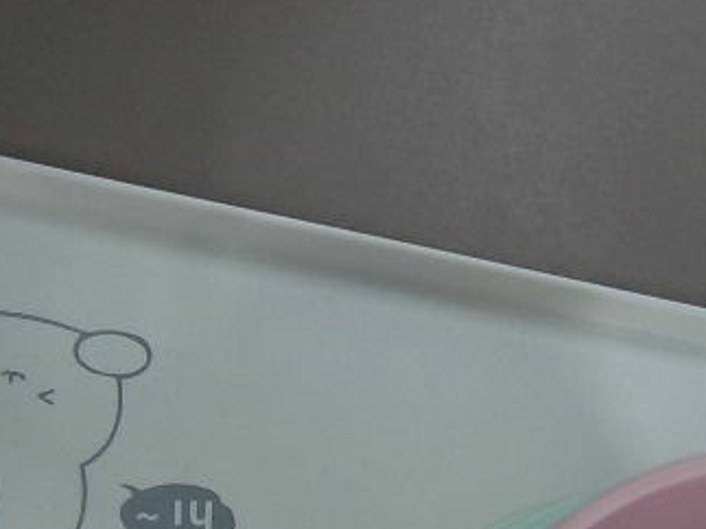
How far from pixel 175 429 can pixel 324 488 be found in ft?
0.135

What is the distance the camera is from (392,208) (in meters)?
0.289

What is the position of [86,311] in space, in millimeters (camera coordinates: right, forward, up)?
(-69, 260, -12)

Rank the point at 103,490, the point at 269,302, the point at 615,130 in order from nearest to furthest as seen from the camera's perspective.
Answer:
the point at 103,490 < the point at 269,302 < the point at 615,130

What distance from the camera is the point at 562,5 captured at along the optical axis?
324mm

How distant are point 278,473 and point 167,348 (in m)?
0.043

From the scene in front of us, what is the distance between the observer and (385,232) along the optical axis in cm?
28.7

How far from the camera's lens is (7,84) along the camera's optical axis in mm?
275

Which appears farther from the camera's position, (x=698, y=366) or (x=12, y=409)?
(x=698, y=366)

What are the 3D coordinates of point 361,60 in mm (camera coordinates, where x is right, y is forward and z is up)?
(2, 302, 59)

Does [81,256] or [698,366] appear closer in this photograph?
[81,256]

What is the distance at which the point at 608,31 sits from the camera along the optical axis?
325mm

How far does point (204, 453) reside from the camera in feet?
0.839

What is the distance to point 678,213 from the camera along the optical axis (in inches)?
12.23

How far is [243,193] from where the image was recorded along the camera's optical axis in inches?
11.05

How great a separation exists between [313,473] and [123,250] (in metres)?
0.077

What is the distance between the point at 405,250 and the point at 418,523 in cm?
7.4

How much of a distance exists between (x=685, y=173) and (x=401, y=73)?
0.303ft

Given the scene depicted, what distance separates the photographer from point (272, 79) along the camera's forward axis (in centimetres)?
29.3

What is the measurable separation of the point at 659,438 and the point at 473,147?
0.323 ft

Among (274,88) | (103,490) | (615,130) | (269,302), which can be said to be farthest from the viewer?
(615,130)

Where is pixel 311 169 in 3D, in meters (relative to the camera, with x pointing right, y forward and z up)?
(-0.012, 0.288, 0.027)

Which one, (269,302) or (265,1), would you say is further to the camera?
(265,1)
